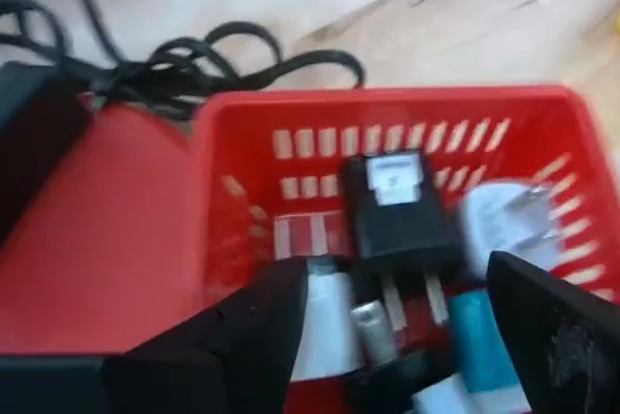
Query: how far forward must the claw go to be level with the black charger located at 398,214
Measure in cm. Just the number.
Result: 1.0
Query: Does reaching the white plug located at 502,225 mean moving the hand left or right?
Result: right
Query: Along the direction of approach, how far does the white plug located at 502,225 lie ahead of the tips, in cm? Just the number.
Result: 1.2
